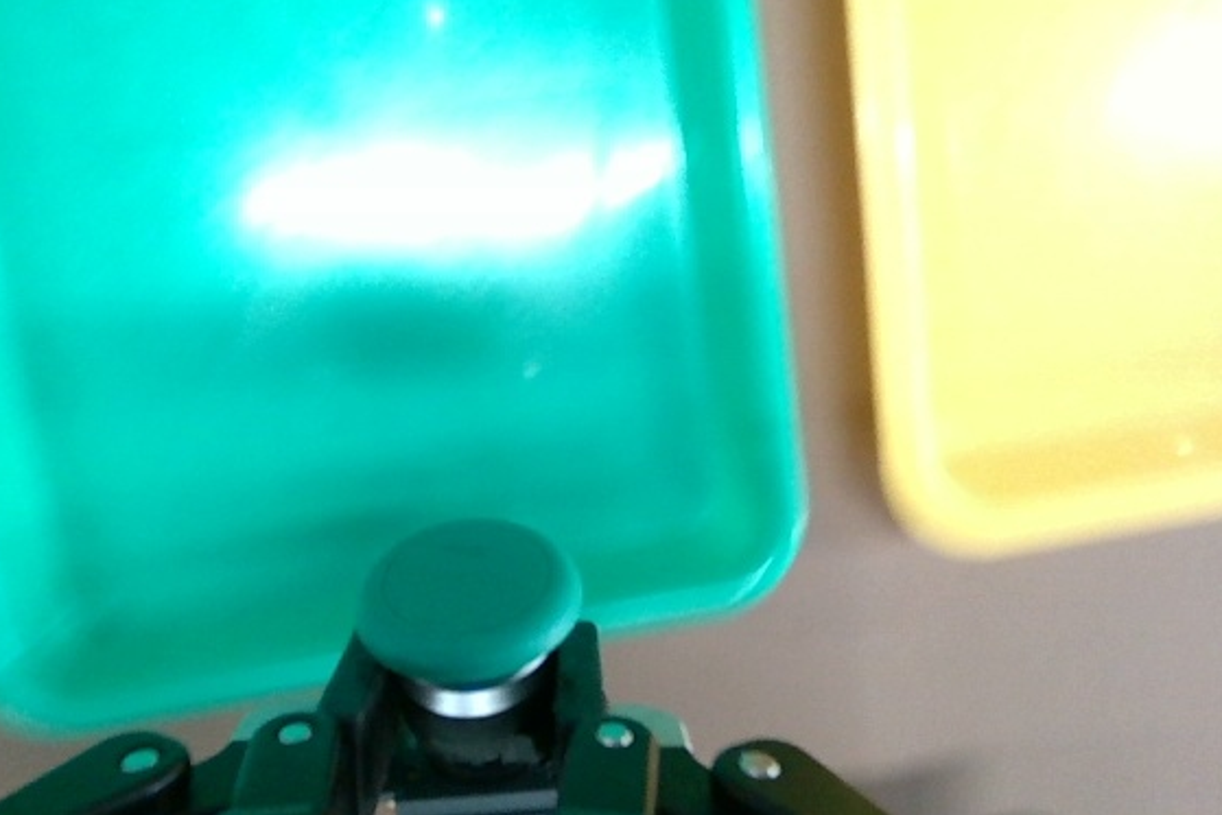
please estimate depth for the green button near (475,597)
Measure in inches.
The camera is 5.4 inches from the green button near (475,597).

